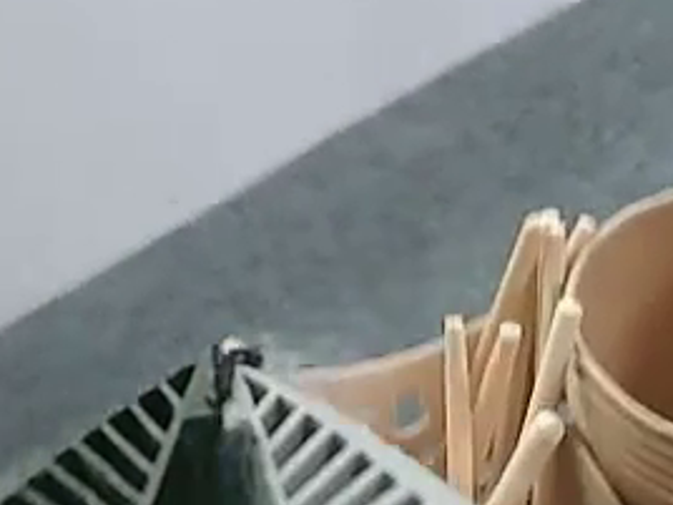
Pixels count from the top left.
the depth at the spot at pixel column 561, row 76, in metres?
0.615 m.
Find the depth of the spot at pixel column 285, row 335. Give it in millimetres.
489 mm.
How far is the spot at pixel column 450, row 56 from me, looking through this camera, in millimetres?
619 mm.
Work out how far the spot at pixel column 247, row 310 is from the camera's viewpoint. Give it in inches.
19.6 in.
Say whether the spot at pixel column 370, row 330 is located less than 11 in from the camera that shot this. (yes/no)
No.
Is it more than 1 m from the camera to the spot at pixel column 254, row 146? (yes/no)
No.
